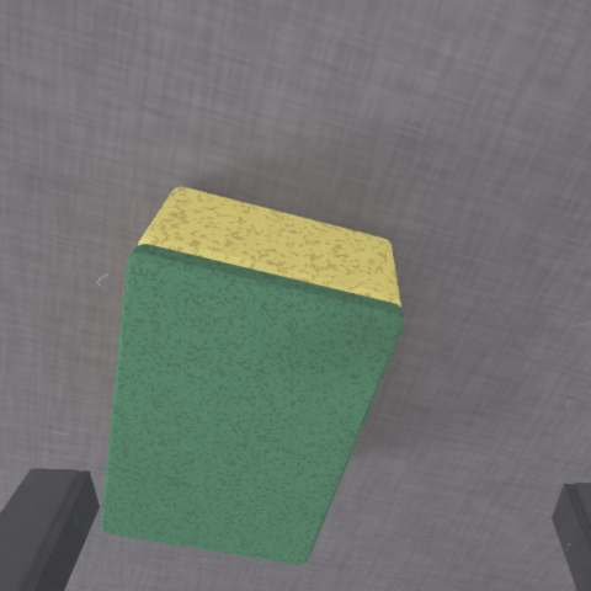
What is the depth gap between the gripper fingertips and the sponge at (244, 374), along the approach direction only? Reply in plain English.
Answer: Counting only the direction the gripper points, the sponge at (244, 374) is ahead of the jaw tips by 2.6 centimeters.
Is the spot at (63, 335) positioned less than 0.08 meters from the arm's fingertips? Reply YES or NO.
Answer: NO
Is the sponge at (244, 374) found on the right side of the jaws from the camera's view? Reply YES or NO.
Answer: NO
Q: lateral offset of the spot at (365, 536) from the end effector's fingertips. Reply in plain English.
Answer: The left-right offset of the spot at (365, 536) with respect to the end effector is 1.0 centimeters right.
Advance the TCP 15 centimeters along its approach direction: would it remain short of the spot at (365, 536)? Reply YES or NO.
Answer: NO
